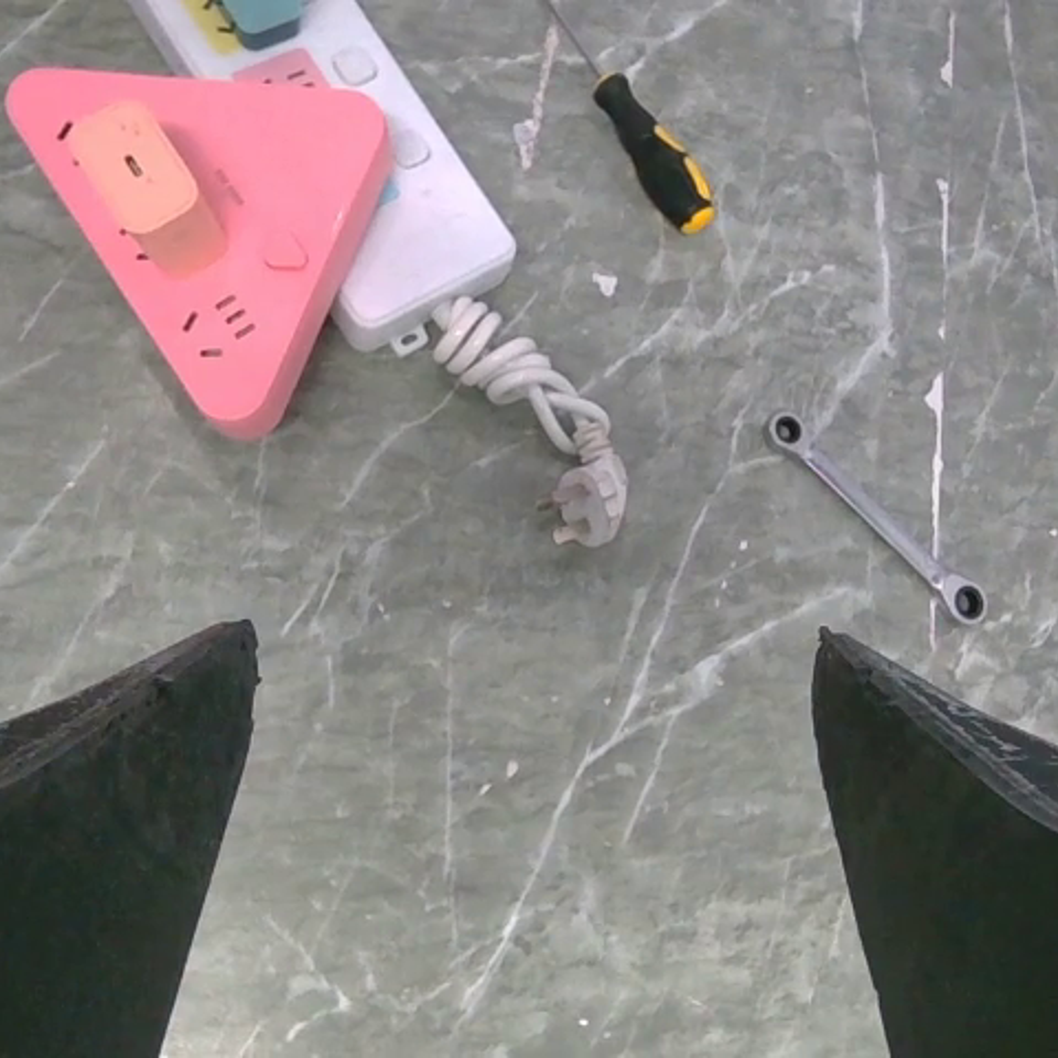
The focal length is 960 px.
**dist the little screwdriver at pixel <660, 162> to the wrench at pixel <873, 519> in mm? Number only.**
194

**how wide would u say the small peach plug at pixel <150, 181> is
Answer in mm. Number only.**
27

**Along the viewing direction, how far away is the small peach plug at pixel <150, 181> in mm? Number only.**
298

